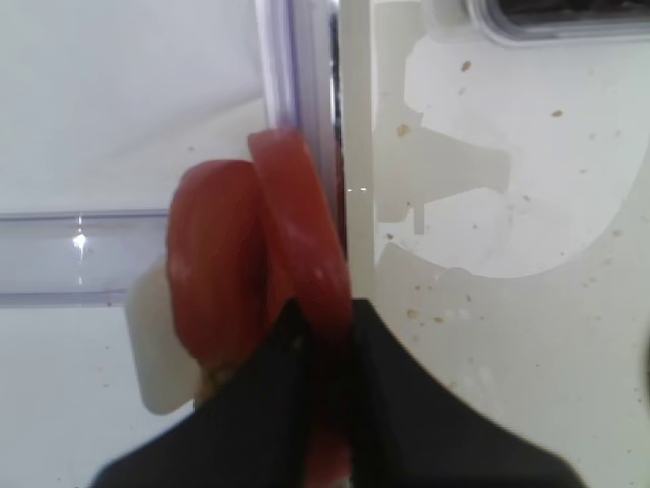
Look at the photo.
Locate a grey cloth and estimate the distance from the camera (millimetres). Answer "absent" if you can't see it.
absent
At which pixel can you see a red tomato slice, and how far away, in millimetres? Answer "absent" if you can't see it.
(306,233), 102 mm
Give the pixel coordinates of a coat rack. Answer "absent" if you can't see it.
absent
